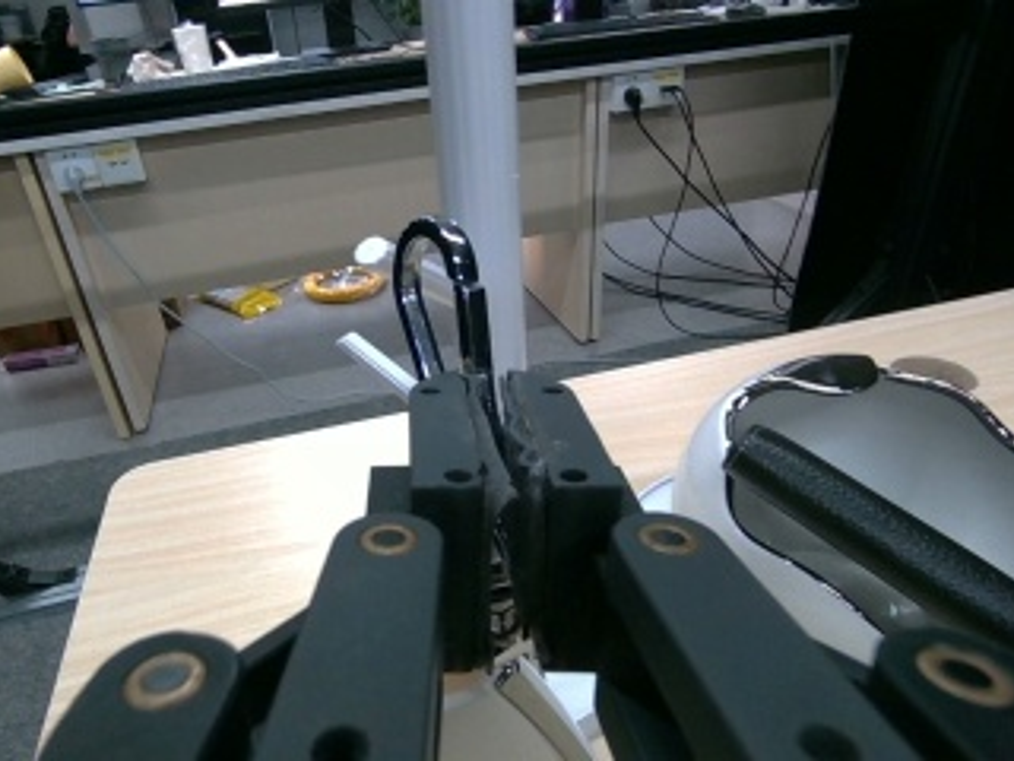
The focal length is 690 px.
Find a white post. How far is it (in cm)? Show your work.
Location: (476, 156)
Opposite edges: (440, 188), (519, 183)
Apparent span = sqrt((519 - 440)^2 + (188 - 183)^2) = 79 px
Actual span: about 1.9 cm
Depth = focal length * actual span / apparent span = 690 * 1.9 / 79 = 16.6 cm
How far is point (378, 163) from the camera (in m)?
1.539
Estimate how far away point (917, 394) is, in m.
0.280
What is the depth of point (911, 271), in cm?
127.7
